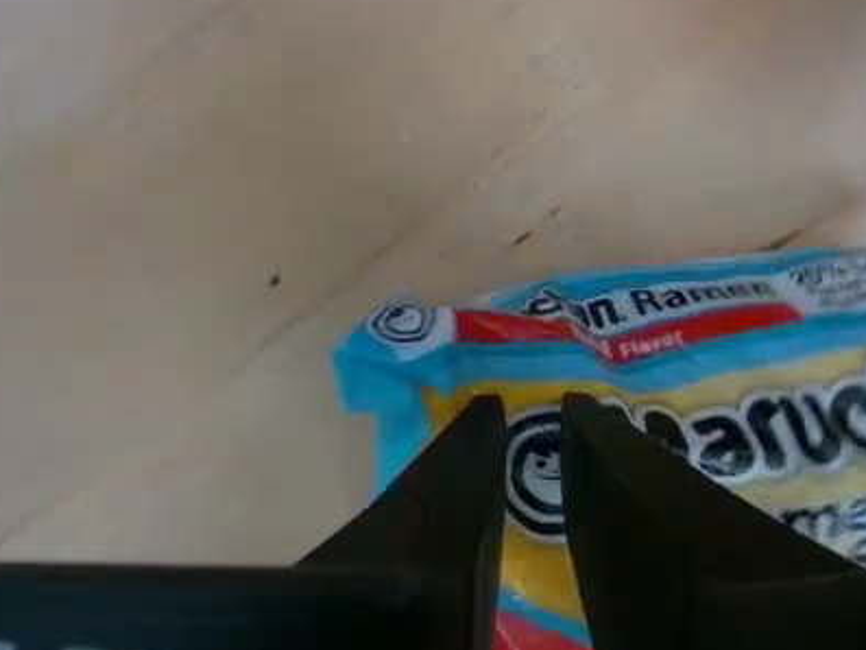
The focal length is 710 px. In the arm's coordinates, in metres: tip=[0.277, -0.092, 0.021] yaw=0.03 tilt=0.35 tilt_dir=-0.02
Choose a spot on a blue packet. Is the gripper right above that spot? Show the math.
Blue packet: pixel (762, 422)
Going straight down, the gripper lands at: (461, 346)
Gap right in the image ≈ 0.043 m
Gap up in the image ≈ -0.007 m
Image right, in the arm's axes = (cos(yaw), sin(yaw)) = (cos(0.03), sin(0.03)) = (1.000, 0.030)
Image up, in the arm's axes = (-sin(yaw), cos(yaw)) = (-0.030, 1.000)
Move = gap right × image right + gap up × image up = 0.043 × (1.000, 0.030) + (-0.007) × (-0.030, 1.000) = (0.043, -0.006) m
New position = tip + move = (0.277, -0.092) + (0.043, -0.006) = (0.320, -0.098) m
Distance to move = √(0.043² + (-0.006)²) = 0.043 m
Lined up (within 0.02 m)? 0.043 ≥ 0.02, so no
